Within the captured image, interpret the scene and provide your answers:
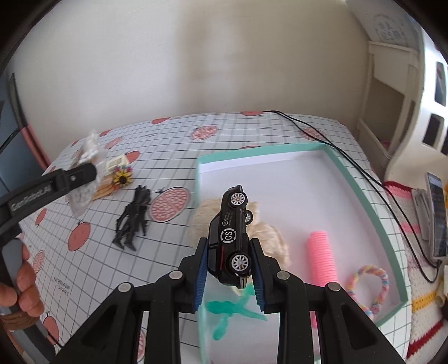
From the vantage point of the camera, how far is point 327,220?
7.93 inches

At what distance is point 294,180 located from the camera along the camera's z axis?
0.829ft

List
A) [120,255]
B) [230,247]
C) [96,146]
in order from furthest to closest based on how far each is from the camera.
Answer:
1. [120,255]
2. [96,146]
3. [230,247]

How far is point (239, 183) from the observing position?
0.856ft

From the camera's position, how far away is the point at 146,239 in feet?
0.713

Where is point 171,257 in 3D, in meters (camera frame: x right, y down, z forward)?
(-0.068, 0.075, 0.197)

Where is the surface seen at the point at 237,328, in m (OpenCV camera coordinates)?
(0.011, 0.131, 0.136)

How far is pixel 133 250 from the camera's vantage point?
200mm

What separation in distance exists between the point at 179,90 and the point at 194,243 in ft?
1.693

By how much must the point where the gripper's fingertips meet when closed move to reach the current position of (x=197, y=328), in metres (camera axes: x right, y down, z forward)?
(-0.032, 0.100, 0.010)

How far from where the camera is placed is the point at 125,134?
0.476 meters

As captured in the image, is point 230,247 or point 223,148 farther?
point 223,148

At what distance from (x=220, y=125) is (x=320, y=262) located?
1.218 feet

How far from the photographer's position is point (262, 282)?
7.4 cm

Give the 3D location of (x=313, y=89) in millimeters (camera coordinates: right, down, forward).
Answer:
(255, -316, 388)

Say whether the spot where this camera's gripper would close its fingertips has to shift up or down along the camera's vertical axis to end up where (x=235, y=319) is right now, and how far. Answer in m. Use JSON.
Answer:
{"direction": "down", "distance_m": 0.087}

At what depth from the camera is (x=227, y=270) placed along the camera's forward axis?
0.313 feet

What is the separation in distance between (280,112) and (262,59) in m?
0.169

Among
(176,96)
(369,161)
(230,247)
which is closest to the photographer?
(230,247)

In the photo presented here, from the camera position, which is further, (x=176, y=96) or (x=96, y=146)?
(x=176, y=96)

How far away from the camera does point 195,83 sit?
1.477ft

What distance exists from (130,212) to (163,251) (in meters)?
0.076

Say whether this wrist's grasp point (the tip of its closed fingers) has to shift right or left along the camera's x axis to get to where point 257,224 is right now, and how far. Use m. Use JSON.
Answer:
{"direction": "right", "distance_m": 0.031}

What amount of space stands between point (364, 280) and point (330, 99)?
49.3cm

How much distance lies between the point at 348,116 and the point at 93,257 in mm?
728

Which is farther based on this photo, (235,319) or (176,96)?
(176,96)

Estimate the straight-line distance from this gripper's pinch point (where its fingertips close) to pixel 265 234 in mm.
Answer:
55
